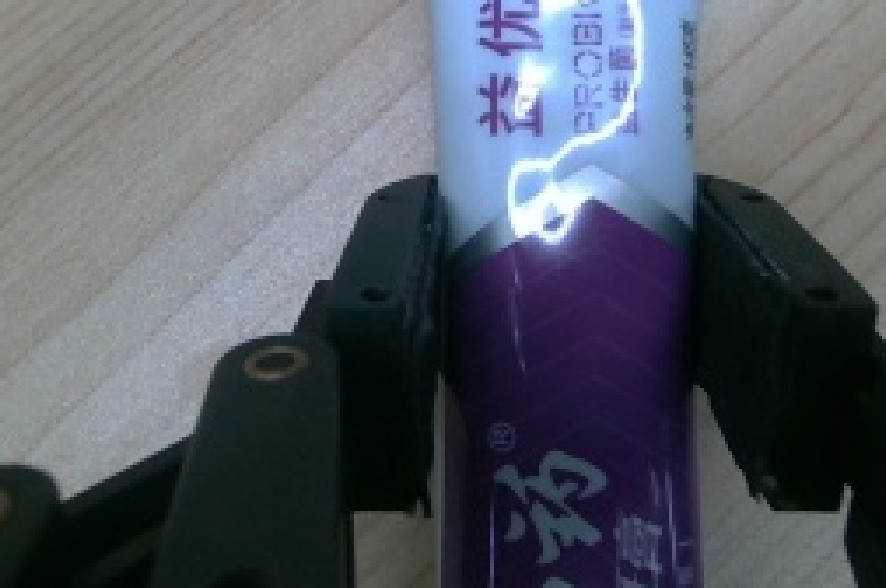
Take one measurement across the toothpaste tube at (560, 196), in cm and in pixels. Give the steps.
Physical span ≈ 2.8 cm
Endpoints: (446, 196), (691, 196)
Span in the image = 691 − 446 = 245 px
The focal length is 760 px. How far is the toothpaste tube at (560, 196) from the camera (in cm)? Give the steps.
Depth = focal length × physical span / span in the image = 760 × 2.8 / 245 = 8.7 cm
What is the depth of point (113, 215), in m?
0.114
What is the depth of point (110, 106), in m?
0.115
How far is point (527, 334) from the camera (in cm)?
8.1
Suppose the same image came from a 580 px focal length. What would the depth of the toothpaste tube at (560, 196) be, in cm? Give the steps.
Depth = focal length × physical span / span in the image = 580 × 2.8 / 245 = 6.6 cm
